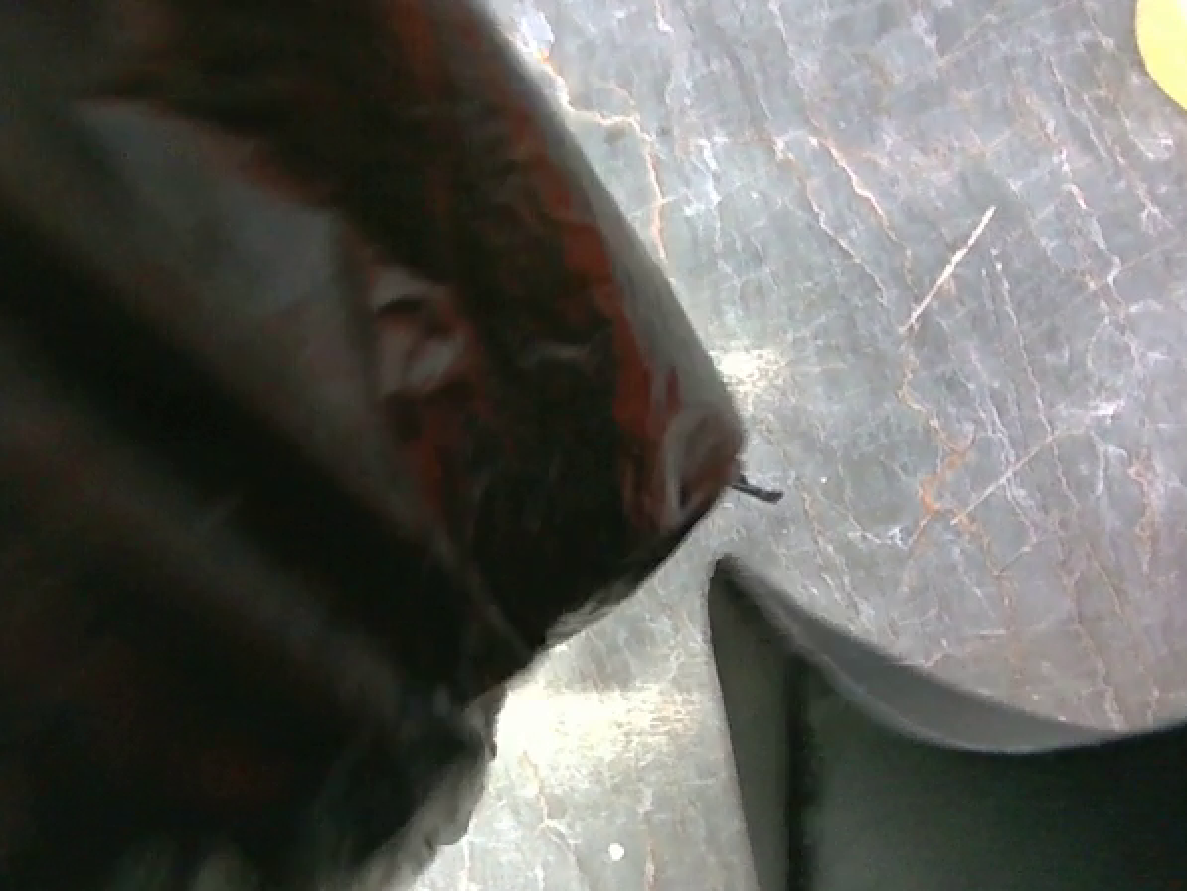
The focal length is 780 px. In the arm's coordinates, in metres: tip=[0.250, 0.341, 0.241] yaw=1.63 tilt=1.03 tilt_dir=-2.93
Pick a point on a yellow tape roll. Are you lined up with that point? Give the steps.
Yellow tape roll: at (1180, 48)
Where the gripper would land, going straight down: (686, 574)
Offset right in the image ≈ 0.211 m
Offset up in the image ≈ 0.212 m
Image right, in the arm's axes = (cos(yaw), sin(yaw)) = (cos(1.63), sin(1.63)) = (-0.059, 0.998)
Image up, in the arm's axes = (-sin(yaw), cos(yaw)) = (-0.998, -0.059)
Move = offset right × image right + offset up × image up = 0.211 × (-0.059, 0.998) + 0.212 × (-0.998, -0.059) = (-0.224, 0.198) m
Target = tip + move = (0.250, 0.341) + (-0.224, 0.198) = (0.026, 0.539) m
Length of the move = √((-0.224)² + 0.198²) = 0.299 m
Lined up (within 0.02 m)? 0.299 ≥ 0.02, so no
